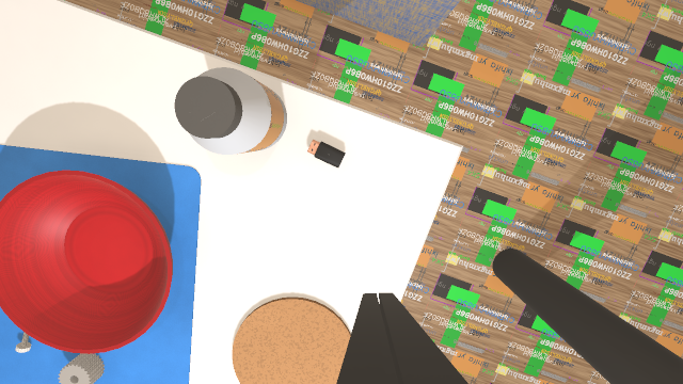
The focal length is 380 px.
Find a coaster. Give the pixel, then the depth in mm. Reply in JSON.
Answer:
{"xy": [290, 344], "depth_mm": 309}

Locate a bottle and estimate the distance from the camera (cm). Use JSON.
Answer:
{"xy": [231, 112], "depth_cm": 18.8}

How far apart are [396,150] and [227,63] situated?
14.1cm

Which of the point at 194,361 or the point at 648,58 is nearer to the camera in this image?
the point at 194,361

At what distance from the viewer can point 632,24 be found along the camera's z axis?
35.70 inches

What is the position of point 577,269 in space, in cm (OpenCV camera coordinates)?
(61.2, 20.0, 99.4)

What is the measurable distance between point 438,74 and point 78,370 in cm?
87.9

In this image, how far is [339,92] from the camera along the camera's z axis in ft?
3.09

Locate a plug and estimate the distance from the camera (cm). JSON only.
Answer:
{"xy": [326, 153], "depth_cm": 28.2}

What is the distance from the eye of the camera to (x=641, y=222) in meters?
0.97

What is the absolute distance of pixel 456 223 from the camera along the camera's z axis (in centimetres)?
98.2

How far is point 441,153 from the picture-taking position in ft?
0.95

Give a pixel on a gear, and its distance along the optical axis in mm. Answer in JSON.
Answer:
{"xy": [82, 370], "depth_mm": 300}

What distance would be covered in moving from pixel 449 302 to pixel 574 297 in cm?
36.2

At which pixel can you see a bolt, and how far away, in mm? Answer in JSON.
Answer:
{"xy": [24, 345], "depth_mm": 310}

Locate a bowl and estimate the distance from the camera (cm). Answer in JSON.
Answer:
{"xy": [81, 261], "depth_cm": 30.2}

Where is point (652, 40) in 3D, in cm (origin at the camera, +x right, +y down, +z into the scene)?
(73.9, -36.1, 91.1)

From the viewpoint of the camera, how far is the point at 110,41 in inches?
11.11

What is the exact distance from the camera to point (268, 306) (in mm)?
305

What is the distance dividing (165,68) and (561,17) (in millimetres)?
957

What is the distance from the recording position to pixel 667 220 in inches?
38.25

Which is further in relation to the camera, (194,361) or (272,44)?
(272,44)
